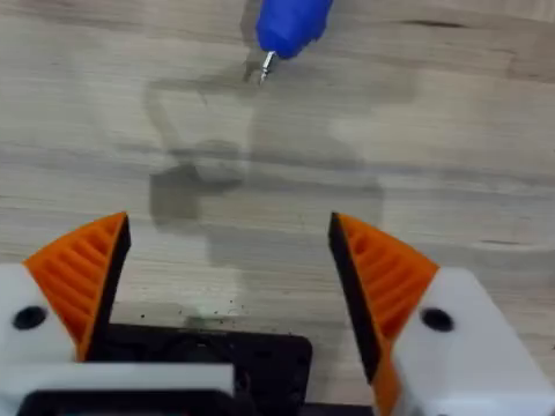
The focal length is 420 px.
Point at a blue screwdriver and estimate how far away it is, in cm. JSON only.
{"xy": [290, 22], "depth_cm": 28.7}
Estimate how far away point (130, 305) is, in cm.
37.8
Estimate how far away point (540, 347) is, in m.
0.417
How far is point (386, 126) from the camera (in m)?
0.352
